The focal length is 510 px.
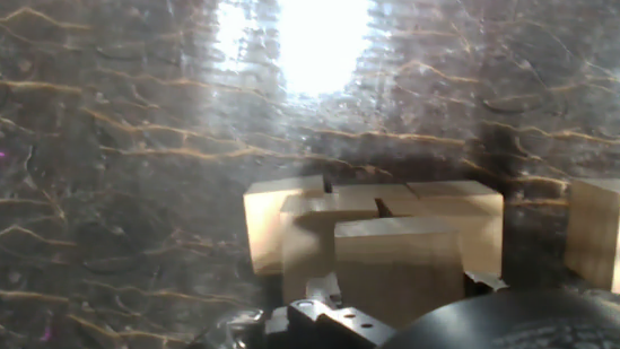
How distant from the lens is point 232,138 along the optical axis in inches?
13.65

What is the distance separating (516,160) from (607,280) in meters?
0.091

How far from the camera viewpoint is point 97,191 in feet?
1.159

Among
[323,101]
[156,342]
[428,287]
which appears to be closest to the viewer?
[428,287]

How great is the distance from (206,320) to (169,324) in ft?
0.086

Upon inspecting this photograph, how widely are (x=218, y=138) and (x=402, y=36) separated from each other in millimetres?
140

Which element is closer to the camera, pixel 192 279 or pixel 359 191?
pixel 359 191

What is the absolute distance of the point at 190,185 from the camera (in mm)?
352

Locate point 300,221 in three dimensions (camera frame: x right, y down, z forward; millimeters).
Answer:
(-5, 24, 257)

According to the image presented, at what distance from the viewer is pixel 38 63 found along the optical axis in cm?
34.1

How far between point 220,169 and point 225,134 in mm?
24

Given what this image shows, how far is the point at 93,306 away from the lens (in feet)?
1.201

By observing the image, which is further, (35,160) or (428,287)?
(35,160)

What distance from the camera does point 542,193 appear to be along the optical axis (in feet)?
1.146

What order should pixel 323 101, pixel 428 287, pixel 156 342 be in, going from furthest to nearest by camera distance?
1. pixel 156 342
2. pixel 323 101
3. pixel 428 287

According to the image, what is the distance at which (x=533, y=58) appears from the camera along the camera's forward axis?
0.335 m

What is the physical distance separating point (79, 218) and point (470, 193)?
26.2 centimetres

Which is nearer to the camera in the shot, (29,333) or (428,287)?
(428,287)

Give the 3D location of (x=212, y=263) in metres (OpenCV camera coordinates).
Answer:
(-0.068, 0.063, 0.360)

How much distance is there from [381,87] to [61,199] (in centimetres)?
23.2

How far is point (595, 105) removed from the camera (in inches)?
13.38

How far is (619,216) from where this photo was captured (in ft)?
0.969

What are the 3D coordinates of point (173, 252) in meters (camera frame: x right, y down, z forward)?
(-0.096, 0.055, 0.359)
